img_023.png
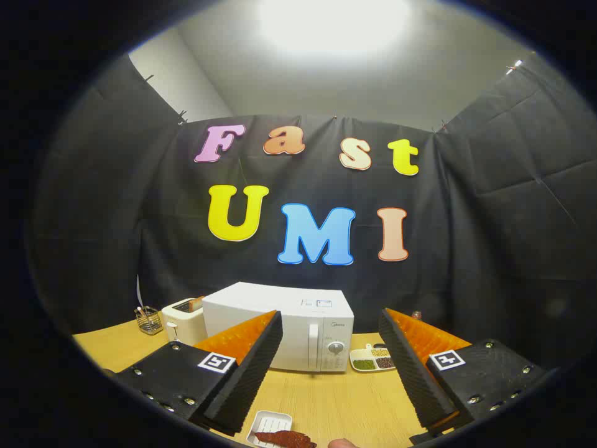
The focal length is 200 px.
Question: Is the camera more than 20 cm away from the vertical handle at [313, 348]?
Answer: Yes.

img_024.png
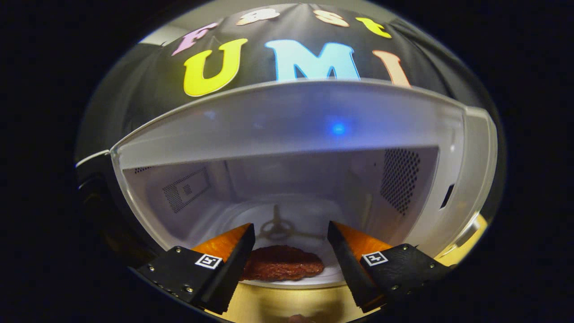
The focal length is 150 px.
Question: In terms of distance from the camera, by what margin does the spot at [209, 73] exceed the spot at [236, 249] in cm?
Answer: About 29.4 cm.

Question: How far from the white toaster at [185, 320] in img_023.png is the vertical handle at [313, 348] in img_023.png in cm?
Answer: About 37.1 cm.

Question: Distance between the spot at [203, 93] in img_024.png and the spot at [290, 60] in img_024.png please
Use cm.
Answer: About 33.8 cm.

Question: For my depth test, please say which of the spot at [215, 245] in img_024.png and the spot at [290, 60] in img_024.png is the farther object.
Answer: The spot at [290, 60] in img_024.png.

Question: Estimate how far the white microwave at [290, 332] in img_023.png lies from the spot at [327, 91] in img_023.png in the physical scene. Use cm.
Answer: About 258.6 cm.

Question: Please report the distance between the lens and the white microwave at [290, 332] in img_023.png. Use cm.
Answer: About 41.1 cm.

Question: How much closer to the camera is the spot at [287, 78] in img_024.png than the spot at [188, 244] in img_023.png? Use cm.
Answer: 53.7 cm.

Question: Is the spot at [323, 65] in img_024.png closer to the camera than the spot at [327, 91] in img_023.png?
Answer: Yes.

